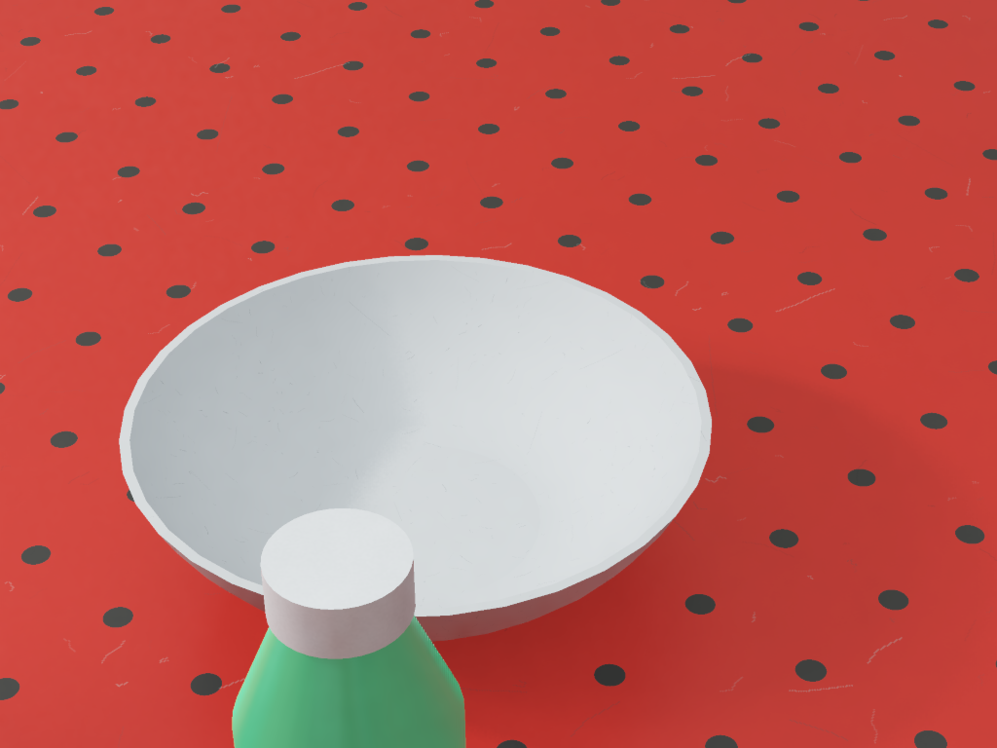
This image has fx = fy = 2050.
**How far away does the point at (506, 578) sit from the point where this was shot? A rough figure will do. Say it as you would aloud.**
six hundred one millimetres

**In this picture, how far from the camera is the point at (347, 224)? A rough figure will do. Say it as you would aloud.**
seven hundred sixty-seven millimetres

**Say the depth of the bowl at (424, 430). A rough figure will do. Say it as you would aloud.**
six hundred fifty-eight millimetres

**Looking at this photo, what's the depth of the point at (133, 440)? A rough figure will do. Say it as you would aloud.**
five hundred ninety-four millimetres

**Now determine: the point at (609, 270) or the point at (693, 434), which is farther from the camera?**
the point at (609, 270)

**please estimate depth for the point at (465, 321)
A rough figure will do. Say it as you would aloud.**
six hundred sixty-seven millimetres

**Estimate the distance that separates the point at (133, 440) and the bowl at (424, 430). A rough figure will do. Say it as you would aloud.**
one hundred four millimetres

